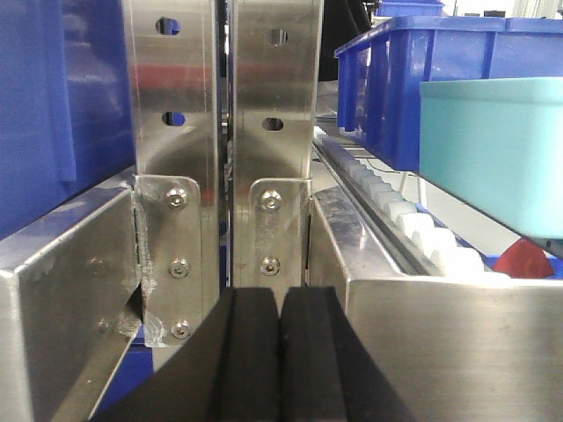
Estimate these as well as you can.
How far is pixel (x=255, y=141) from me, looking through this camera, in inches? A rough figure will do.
Roughly 10 in
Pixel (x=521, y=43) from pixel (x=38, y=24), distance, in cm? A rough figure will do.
Roughly 46 cm
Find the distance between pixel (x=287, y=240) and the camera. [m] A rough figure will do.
Roughly 0.27 m
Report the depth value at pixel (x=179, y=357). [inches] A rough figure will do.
Roughly 3 in
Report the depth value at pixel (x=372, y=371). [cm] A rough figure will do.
Roughly 8 cm
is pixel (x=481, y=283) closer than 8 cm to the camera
Nope
